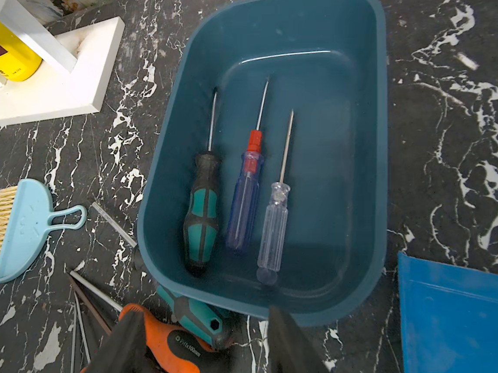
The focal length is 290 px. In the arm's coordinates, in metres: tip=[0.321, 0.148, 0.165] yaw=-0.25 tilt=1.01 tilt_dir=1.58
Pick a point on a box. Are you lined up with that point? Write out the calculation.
Box: at (334, 43)
Spot straight below the gripper: (285, 328)
Gap right in the picture ~ 0.077 m
Gap up in the picture ~ 0.226 m
Picture right, in the arm's axes = (cos(yaw), sin(yaw)) = (cos(-0.25), sin(-0.25)) = (0.969, -0.247)
Picture up, in the arm's axes = (-sin(yaw), cos(yaw)) = (0.247, 0.969)
Move = gap right * picture right + gap up * picture up = 0.077 * (0.969, -0.247) + 0.226 * (0.247, 0.969) = (0.130, 0.200) m
Goal = tip + move = (0.321, 0.148) + (0.130, 0.200) = (0.451, 0.348) m
Distance to move = sqrt(0.130**2 + 0.200**2) = 0.239 m
Lined up (within 0.02 m)? 0.239 >= 0.02, so no
